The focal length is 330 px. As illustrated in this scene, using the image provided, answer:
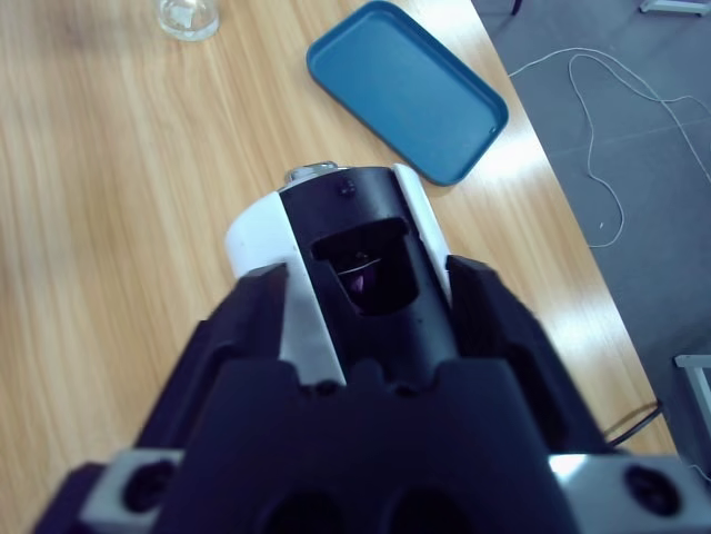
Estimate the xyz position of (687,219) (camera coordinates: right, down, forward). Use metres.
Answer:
(1.535, -0.298, 1.533)

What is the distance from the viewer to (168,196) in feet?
1.066

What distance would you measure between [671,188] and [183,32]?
2060 mm

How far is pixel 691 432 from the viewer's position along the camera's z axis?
127.4 centimetres

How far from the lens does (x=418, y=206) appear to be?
136mm

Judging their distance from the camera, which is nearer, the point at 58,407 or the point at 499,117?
the point at 58,407

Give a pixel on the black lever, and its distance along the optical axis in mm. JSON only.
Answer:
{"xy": [367, 238], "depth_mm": 126}

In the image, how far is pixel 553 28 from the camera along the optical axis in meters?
1.584

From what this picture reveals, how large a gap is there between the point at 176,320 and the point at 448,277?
0.905ft

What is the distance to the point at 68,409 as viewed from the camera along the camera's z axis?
10.56 inches

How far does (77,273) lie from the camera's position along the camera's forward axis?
0.291 m

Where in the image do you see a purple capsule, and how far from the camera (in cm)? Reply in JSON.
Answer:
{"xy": [359, 282], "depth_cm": 12.9}

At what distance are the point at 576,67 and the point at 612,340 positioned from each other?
1.734 metres

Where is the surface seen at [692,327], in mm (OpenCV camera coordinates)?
(1421, 197, 1394)

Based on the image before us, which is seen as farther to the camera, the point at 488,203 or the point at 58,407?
the point at 488,203

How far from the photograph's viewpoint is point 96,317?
11.33 inches

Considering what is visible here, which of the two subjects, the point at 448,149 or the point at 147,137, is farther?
the point at 448,149

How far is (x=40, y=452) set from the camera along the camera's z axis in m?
0.257

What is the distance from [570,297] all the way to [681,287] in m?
1.523
